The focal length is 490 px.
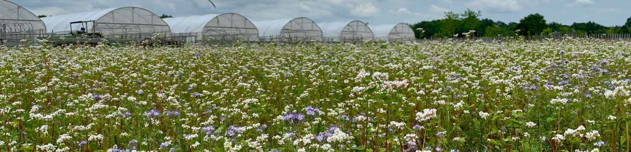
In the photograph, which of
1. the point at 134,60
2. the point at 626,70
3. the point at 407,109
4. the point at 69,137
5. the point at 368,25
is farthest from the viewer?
the point at 368,25

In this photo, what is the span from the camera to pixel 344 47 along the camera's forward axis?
57.8ft

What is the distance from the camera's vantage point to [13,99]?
7262 millimetres

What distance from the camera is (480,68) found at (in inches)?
398

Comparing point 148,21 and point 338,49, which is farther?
point 148,21

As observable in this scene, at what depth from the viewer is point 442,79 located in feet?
26.7

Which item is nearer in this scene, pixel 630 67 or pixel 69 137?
pixel 69 137

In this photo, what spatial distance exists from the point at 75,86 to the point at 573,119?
271 inches

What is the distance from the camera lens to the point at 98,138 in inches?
161

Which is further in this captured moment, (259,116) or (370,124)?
(259,116)

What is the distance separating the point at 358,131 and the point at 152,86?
5.17 metres

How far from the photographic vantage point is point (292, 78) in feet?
30.3

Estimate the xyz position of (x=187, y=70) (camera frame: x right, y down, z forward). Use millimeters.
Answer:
(-2810, -115, 10750)

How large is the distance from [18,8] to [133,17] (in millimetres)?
7484

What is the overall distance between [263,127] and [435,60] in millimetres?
5958

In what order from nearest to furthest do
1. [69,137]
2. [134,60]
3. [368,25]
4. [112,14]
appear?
1. [69,137]
2. [134,60]
3. [112,14]
4. [368,25]

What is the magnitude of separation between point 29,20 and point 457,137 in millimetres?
36715

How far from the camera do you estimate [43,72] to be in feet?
30.6

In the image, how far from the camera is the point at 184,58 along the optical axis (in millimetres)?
13773

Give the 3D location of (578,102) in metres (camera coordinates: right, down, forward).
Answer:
(2.66, 0.27, 4.93)

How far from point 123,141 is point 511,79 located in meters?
4.51

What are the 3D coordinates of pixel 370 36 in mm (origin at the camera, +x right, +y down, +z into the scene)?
(6388, -4638, 57031)

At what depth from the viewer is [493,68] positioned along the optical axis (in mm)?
8648
